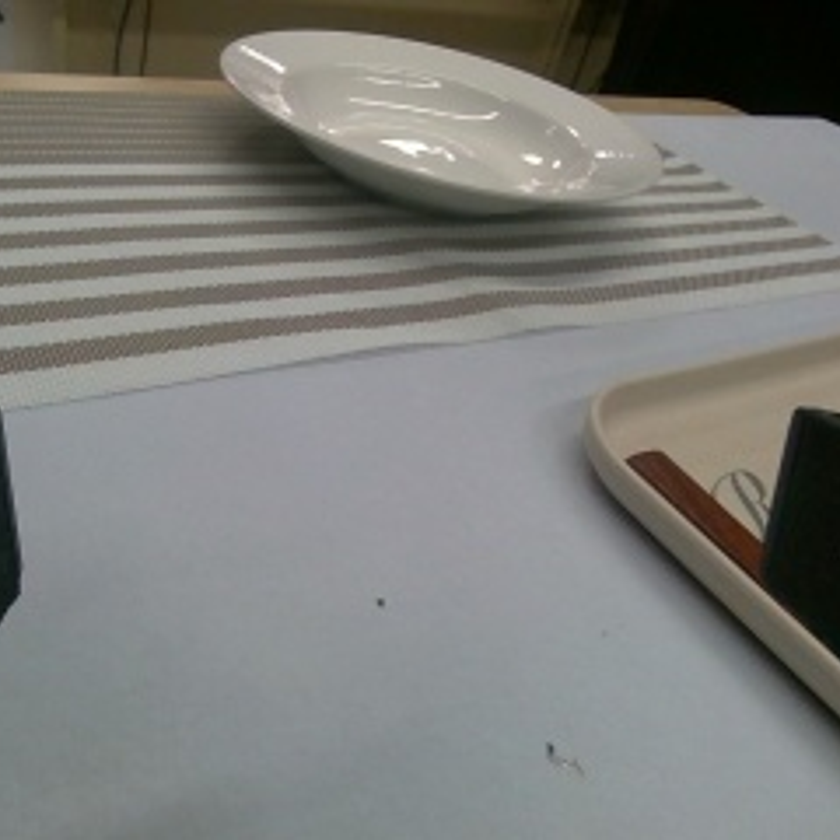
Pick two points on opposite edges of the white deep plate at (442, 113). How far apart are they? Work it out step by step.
Physical size ≈ 19.6 cm
Edges: (221, 73), (655, 181)
Size in the image = √((655 - 221)² + (181 - 73)²) = 447 px
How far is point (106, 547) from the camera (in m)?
0.168
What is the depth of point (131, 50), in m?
1.367
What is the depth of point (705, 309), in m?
0.320
